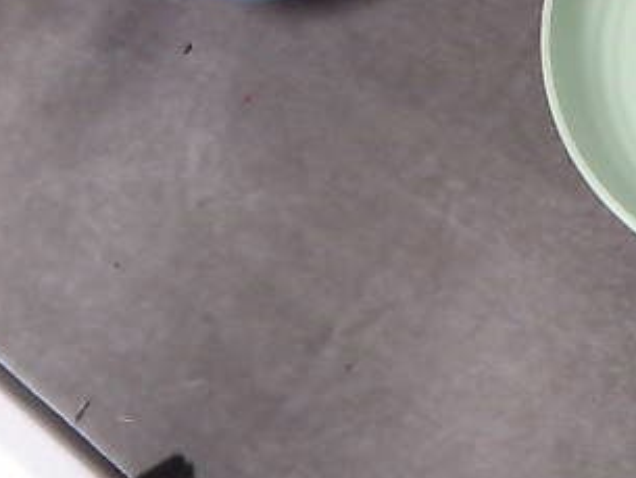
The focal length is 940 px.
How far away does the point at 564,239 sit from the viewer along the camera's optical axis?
313 millimetres

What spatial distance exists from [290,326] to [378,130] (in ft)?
0.27

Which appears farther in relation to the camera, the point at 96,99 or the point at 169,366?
the point at 96,99

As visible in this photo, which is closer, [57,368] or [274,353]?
[274,353]

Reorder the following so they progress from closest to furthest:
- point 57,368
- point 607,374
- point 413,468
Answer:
point 607,374, point 413,468, point 57,368

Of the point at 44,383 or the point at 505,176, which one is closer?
the point at 505,176

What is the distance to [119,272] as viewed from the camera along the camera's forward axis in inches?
15.74

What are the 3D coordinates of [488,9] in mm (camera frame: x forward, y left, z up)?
(356, -65, 88)

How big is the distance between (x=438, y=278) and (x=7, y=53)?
0.26 metres

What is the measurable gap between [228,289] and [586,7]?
0.17m

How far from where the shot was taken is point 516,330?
31.1 cm

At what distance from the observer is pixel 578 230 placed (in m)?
0.31

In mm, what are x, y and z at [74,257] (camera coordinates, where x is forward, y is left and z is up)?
(414, 100, -8)

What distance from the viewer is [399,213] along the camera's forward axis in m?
0.35

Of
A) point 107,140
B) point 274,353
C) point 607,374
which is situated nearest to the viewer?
point 607,374

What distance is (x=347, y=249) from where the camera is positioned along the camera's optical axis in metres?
0.35

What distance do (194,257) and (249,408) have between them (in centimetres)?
6.8

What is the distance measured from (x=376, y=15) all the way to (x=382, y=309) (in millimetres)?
123

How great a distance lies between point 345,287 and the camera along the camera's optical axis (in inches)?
13.71

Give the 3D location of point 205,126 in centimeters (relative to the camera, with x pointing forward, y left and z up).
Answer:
(40.4, 4.6, 4.7)

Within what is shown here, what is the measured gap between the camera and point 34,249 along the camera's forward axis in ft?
1.40

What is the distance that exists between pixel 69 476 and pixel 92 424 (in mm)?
21

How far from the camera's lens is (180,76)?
419 mm
